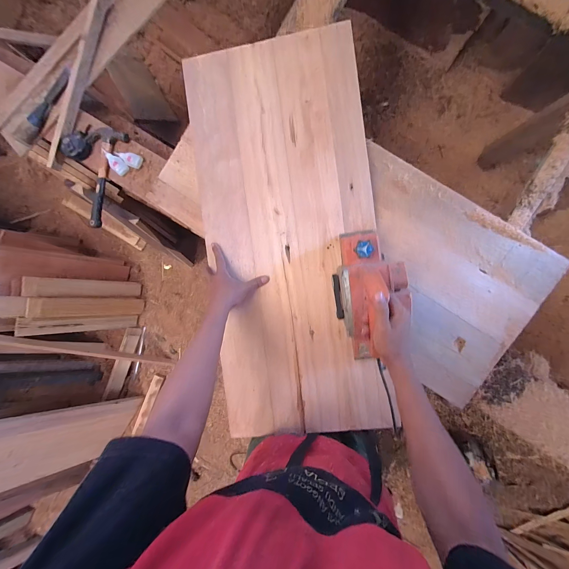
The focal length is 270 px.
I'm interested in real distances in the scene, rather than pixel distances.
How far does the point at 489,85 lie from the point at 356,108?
3.128 feet

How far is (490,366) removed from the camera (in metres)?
0.592

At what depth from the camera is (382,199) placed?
622 millimetres

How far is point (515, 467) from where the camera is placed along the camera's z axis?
4.249ft

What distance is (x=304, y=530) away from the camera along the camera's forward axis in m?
0.244

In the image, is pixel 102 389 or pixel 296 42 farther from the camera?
pixel 102 389

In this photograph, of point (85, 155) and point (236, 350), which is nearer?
point (236, 350)

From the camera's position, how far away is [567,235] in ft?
3.064

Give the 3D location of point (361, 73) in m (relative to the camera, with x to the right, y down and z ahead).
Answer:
(0.375, -1.023, 1.318)

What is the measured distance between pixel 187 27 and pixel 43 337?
175.9cm

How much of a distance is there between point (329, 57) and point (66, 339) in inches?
69.77

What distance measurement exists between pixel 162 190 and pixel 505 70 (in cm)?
137.9

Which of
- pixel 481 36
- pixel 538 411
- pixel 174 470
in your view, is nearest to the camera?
pixel 174 470

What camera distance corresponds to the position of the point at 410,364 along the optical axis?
1.371 feet

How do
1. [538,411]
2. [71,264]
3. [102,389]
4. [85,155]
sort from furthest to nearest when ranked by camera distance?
[102,389] > [71,264] > [85,155] > [538,411]

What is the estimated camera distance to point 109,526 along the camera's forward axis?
0.256 m

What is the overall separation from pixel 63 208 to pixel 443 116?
207.5 centimetres

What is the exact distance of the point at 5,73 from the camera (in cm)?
103.9

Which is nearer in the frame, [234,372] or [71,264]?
[234,372]

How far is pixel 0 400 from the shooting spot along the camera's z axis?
1.372 metres

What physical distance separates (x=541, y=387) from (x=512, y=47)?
4.006 feet

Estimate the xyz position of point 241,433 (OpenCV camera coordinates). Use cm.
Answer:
(-10.3, 36.0, 63.6)

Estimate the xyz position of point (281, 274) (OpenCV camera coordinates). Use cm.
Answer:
(-0.6, -2.3, 62.9)
